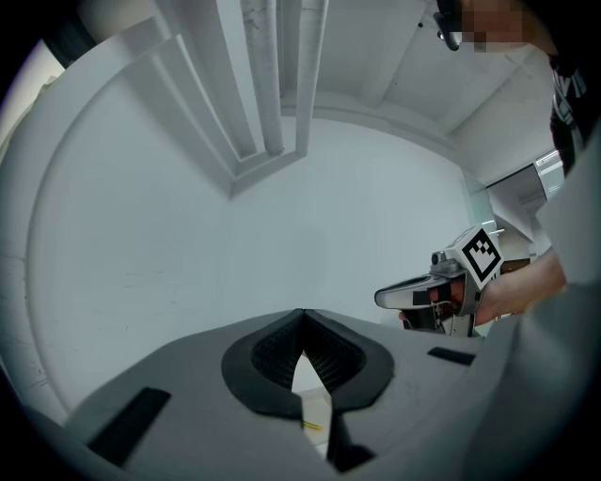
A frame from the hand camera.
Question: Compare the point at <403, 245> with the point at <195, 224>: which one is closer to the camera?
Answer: the point at <195, 224>

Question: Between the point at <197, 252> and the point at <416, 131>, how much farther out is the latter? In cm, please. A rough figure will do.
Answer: 73 cm

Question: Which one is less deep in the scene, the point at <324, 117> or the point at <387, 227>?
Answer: the point at <387, 227>

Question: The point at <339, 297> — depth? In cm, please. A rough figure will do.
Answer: 86 cm

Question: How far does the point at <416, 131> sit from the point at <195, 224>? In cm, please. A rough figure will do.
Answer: 276 cm

